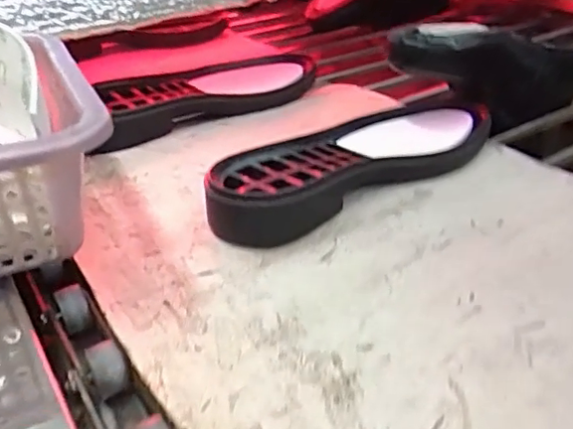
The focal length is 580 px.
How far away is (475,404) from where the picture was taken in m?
0.26

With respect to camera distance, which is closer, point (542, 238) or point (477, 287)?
point (477, 287)

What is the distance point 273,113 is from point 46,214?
0.33 metres

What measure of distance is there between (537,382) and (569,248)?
11.9 cm

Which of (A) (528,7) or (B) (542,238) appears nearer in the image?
(B) (542,238)

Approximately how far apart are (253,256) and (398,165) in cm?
13.4

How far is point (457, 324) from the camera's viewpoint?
1.013 ft

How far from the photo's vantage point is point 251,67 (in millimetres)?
642

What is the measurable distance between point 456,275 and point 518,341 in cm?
5.9

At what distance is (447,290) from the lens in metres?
0.33

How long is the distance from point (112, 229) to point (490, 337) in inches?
9.96

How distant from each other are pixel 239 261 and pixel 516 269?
0.17 metres

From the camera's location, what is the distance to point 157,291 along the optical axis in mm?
343

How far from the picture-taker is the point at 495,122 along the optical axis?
20.35 inches

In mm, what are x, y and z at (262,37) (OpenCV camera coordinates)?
(-36, -259, 848)

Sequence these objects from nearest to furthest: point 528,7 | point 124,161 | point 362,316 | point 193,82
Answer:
point 362,316 → point 124,161 → point 193,82 → point 528,7

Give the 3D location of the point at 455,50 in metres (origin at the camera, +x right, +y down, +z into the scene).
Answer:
(0.131, -0.128, 0.451)

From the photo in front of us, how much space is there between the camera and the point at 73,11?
0.47 metres

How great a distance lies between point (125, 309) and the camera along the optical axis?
0.33 meters

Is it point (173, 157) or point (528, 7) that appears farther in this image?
point (528, 7)

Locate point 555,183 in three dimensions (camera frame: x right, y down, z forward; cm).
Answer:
(20.0, -2.3, 43.3)

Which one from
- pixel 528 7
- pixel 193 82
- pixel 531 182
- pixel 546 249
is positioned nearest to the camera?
pixel 546 249

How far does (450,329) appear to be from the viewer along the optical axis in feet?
1.00
